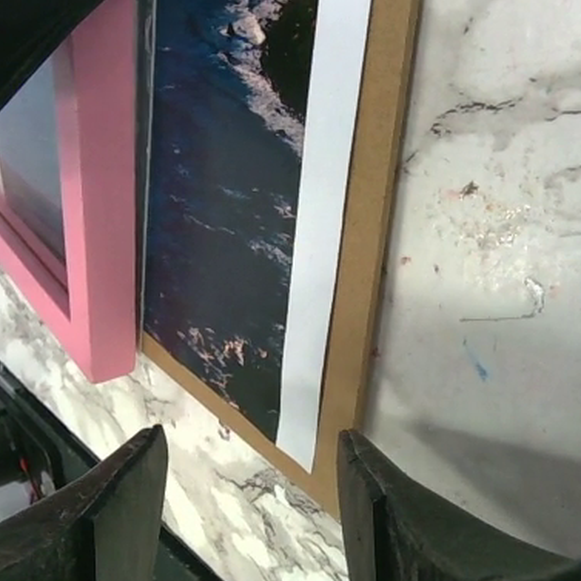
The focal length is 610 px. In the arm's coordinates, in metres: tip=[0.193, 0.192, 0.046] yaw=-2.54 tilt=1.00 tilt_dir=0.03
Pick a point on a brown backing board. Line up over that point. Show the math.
Brown backing board: at (386, 76)
Going straight down, the gripper lands at: (346, 403)
Error right in the picture: about 0.011 m
Error up in the picture: about 0.083 m
Picture right, in the arm's axes = (cos(yaw), sin(yaw)) = (cos(-2.54), sin(-2.54)) = (-0.824, -0.566)
Picture up, in the arm's axes = (-sin(yaw), cos(yaw)) = (0.566, -0.824)
Move = error right * picture right + error up * picture up = 0.011 * (-0.824, -0.566) + 0.083 * (0.566, -0.824) = (0.038, -0.075) m
Target = tip + move = (0.193, 0.192) + (0.038, -0.075) = (0.231, 0.117) m
Length of the move = sqrt(0.038^2 + (-0.075)^2) = 0.084 m
Lined up already (within 0.02 m)? 0.084 >= 0.02, so no
